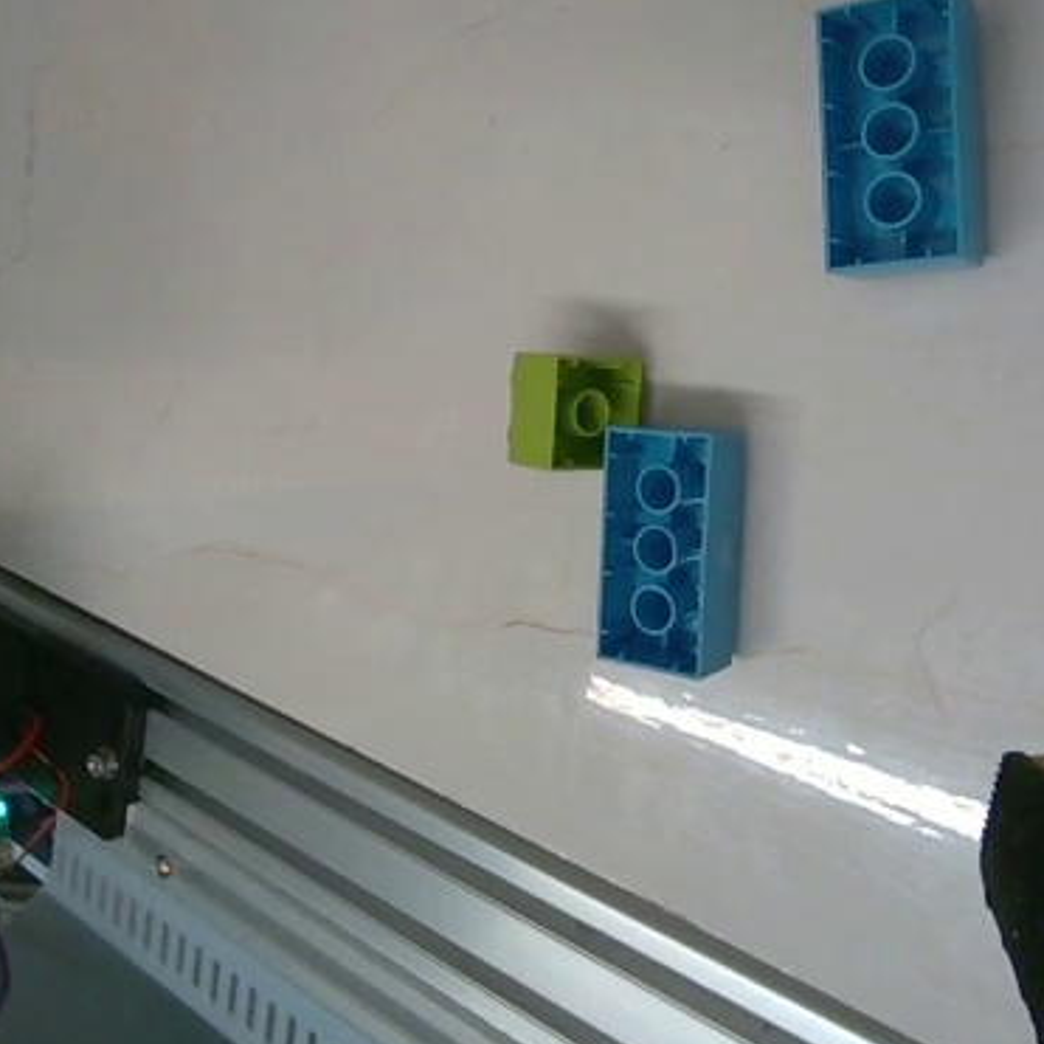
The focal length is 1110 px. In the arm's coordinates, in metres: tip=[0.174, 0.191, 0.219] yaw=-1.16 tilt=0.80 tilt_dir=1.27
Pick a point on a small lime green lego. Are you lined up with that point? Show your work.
Small lime green lego: pixel (575, 412)
Spot straight below the gripper: (1014, 563)
Error right in the image ≈ -0.105 m
Error up in the image ≈ 0.036 m
Image right, in the arm's axes = (cos(yaw), sin(yaw)) = (cos(-1.16), sin(-1.16)) = (0.399, -0.917)
Image up, in the arm's axes = (-sin(yaw), cos(yaw)) = (0.917, 0.399)
Move = error right × image right + error up × image up = -0.105 × (0.399, -0.917) + 0.036 × (0.917, 0.399) = (-0.009, 0.111) m
Goal = tip + move = (0.174, 0.191) + (-0.009, 0.111) = (0.165, 0.302) m
Distance to move = √((-0.009)² + 0.111²) = 0.111 m
Lined up (within 0.02 m)? 0.111 ≥ 0.02, so no
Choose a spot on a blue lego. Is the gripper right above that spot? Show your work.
Blue lego: pixel (901, 125)
Spot straight below the gripper: (1014, 563)
Error right in the image ≈ -0.019 m
Error up in the image ≈ 0.102 m
Image right, in the arm's axes = (cos(yaw), sin(yaw)) = (cos(-1.16), sin(-1.16)) = (0.399, -0.917)
Image up, in the arm's axes = (-sin(yaw), cos(yaw)) = (0.917, 0.399)
Move = error right × image right + error up × image up = -0.019 × (0.399, -0.917) + 0.102 × (0.917, 0.399) = (0.086, 0.058) m
Goal = tip + move = (0.174, 0.191) + (0.086, 0.058) = (0.260, 0.249) m
Distance to move = √(0.086² + 0.058²) = 0.104 m
Lined up (within 0.02 m)? 0.104 ≥ 0.02, so no
